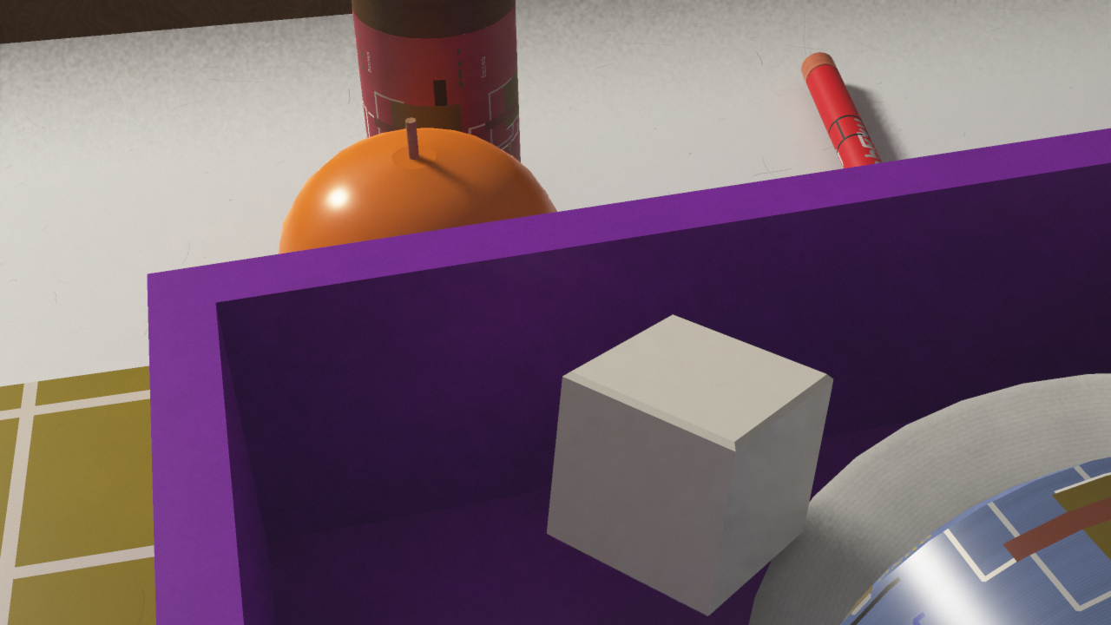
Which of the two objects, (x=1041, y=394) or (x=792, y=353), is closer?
(x=1041, y=394)

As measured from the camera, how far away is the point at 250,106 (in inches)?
19.14

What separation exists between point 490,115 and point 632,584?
140 mm

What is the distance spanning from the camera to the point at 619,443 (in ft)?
0.774

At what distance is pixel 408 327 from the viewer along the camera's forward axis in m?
0.295

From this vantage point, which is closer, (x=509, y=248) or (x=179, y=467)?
(x=179, y=467)

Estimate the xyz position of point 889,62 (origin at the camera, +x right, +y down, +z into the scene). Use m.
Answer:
(0.122, -0.091, 0.505)

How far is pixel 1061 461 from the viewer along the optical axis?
0.273 meters

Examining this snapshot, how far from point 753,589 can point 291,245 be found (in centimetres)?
13.6

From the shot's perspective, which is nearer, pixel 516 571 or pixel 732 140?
pixel 516 571

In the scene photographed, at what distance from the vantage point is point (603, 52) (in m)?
0.513

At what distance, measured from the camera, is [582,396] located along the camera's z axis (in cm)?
23.8

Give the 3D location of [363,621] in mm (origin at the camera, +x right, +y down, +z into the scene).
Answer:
(-43, 68, 306)

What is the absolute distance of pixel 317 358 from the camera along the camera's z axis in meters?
0.294

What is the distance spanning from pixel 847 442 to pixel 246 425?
149mm

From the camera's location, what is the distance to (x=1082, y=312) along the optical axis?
0.344m

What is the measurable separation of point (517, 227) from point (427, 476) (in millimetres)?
66
